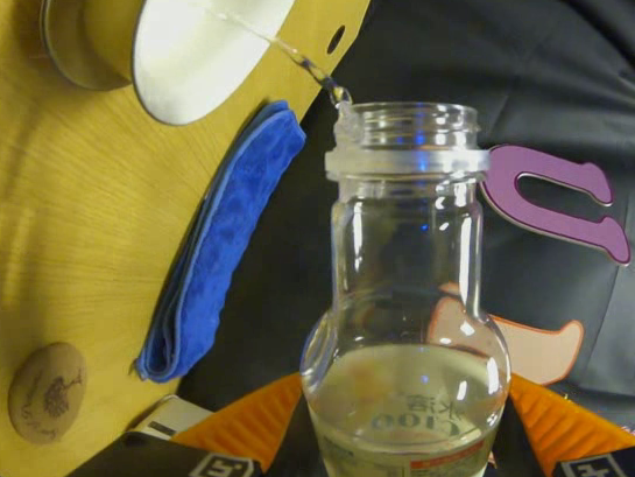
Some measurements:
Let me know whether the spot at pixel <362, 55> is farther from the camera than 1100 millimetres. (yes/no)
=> No
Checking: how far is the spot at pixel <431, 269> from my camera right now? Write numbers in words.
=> Ninety millimetres
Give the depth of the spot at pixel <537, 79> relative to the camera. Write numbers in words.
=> Six hundred forty-four millimetres
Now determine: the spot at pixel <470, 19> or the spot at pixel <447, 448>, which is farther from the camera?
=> The spot at pixel <470, 19>
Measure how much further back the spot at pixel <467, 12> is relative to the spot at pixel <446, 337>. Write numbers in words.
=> Five hundred fifty-two millimetres
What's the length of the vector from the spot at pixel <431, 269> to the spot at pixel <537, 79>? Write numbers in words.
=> Eight hundred seventeen millimetres
